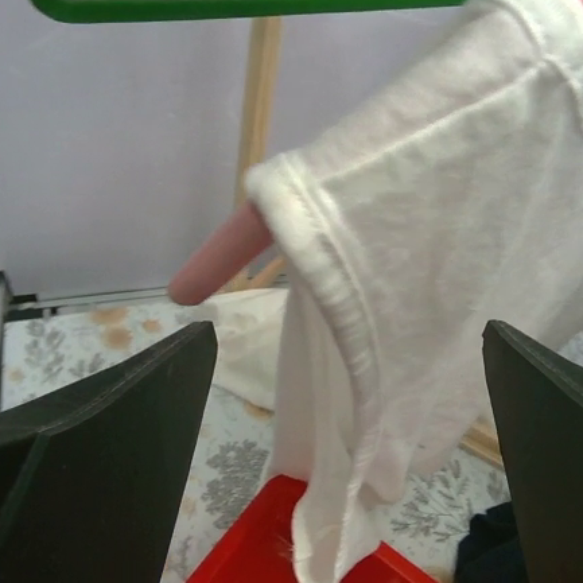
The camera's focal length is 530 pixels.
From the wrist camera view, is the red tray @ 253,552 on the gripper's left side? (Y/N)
Y
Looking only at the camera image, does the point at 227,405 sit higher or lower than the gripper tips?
Lower
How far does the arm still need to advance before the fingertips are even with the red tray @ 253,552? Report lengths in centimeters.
Approximately 1.6 centimeters
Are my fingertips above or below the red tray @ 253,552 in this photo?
Above
